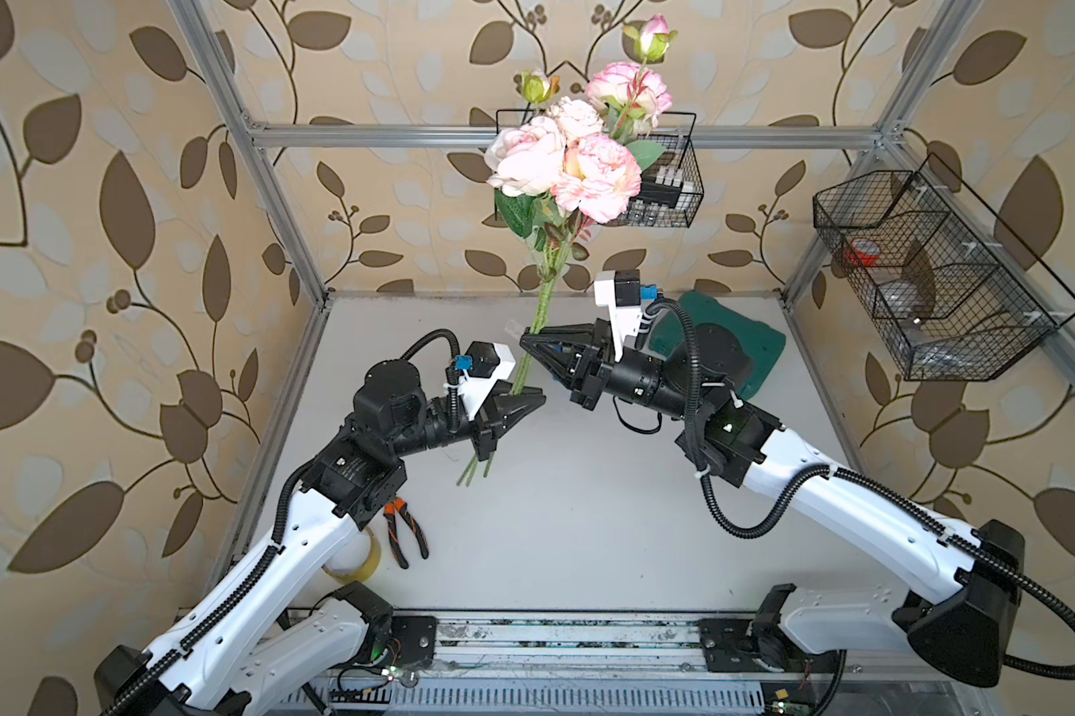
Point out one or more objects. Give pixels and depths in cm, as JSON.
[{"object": "clear plastic bag in basket", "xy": [900, 299], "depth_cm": 81.1}, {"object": "red small object in basket", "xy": [852, 255], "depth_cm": 83.5}, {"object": "yellow tape roll", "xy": [367, 569], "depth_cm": 80.5}]
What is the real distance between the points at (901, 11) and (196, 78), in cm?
115.8
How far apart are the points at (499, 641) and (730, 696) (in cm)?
34.2
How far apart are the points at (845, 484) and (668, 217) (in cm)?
57.0
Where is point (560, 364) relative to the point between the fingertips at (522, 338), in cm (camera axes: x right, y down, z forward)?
4.4, 3.0, 1.2
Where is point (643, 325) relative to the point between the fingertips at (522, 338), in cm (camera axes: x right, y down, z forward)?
13.0, -1.4, -3.8
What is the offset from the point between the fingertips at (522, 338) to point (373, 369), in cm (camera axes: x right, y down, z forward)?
-15.5, 3.2, -4.8
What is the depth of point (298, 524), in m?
0.47
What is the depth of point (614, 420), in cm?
59.5
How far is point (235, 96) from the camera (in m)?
0.88
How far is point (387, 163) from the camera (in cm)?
99.4
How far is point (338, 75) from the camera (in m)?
0.87
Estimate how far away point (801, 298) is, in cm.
123.4
